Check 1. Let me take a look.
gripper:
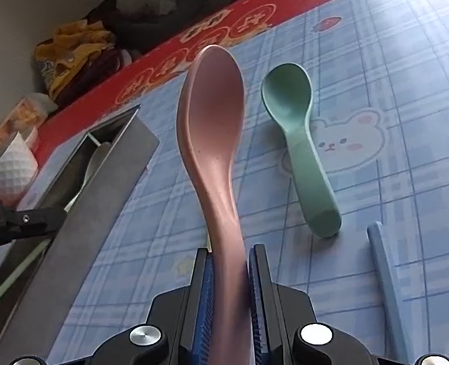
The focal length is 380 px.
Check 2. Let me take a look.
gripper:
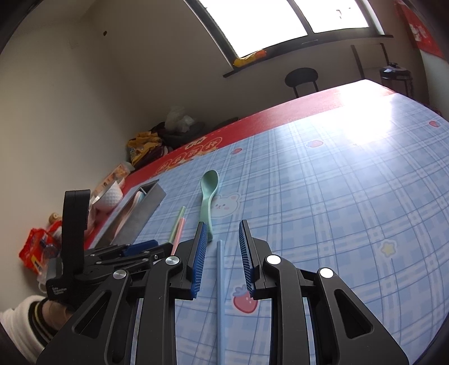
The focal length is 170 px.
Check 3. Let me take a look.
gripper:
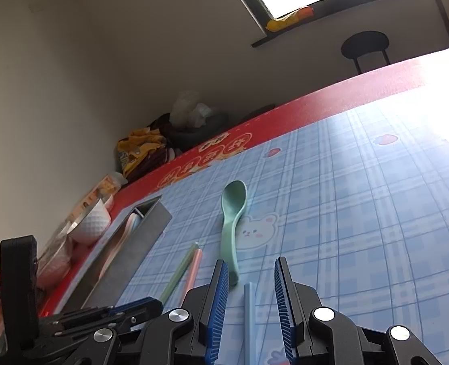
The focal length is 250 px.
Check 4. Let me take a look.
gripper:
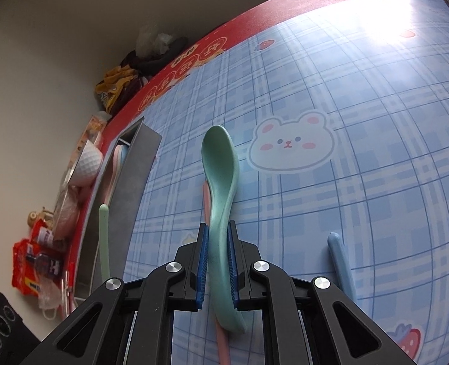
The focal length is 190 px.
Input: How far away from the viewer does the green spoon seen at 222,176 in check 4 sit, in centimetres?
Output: Approx. 13.8 cm.
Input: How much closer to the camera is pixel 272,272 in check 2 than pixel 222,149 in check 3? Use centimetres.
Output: 49.4 cm.
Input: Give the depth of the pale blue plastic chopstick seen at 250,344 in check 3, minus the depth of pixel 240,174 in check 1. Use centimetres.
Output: -10.7 cm.
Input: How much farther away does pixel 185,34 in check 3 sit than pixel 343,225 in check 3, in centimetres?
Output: Approx. 102.2 cm.
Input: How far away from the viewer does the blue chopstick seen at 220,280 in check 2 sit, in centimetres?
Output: Approx. 15.7 cm.
